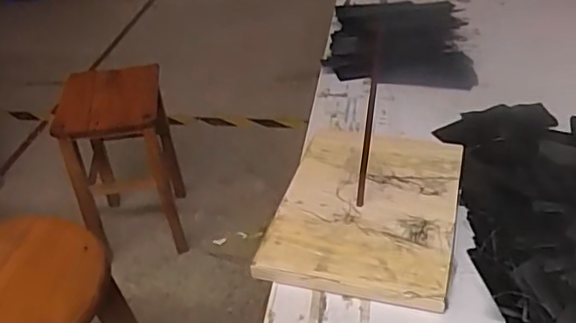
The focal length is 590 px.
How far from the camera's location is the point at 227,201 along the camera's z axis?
6.577 ft

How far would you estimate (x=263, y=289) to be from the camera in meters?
1.553

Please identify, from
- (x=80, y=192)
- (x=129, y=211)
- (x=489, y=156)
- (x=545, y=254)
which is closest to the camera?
(x=545, y=254)

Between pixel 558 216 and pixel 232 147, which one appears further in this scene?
pixel 232 147

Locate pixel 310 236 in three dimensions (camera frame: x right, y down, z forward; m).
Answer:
(0.023, 0.077, 0.602)

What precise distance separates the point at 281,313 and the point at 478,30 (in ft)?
2.311

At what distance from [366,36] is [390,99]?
5.79 inches

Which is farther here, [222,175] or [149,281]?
[222,175]

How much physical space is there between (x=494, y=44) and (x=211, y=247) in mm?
1045

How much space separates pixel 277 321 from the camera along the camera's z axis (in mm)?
542

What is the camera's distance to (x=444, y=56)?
3.061 feet

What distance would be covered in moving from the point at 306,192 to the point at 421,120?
0.237 m

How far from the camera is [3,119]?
252.7 centimetres

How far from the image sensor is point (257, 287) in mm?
1557

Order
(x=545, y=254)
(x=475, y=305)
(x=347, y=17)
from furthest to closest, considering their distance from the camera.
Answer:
(x=347, y=17)
(x=475, y=305)
(x=545, y=254)

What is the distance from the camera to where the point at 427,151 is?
28.05 inches

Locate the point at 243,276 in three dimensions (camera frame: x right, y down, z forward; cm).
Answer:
(-11.9, 30.7, 158.2)

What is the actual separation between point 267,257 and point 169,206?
1.173 m

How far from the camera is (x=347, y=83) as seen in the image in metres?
0.907

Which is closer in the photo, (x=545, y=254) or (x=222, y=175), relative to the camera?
(x=545, y=254)

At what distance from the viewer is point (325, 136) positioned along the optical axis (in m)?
0.757

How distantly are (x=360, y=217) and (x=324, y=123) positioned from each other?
0.732 feet

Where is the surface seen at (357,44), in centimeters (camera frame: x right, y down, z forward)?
(11.2, -19.0, 93.8)
